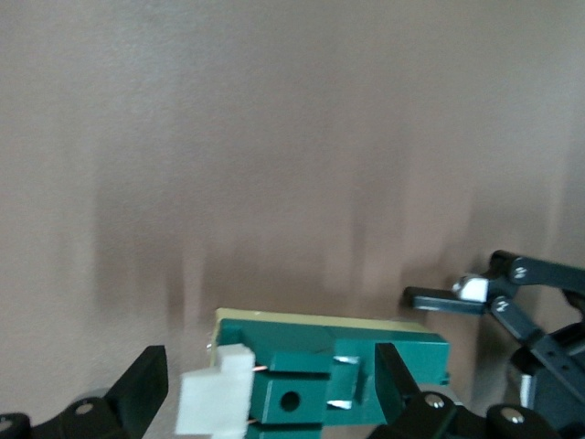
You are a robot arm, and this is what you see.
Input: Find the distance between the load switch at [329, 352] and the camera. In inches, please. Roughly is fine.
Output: approx. 6in
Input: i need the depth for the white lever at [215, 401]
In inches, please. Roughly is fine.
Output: approx. 5in
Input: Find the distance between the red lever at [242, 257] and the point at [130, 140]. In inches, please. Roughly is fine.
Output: I don't see any red lever in this image.
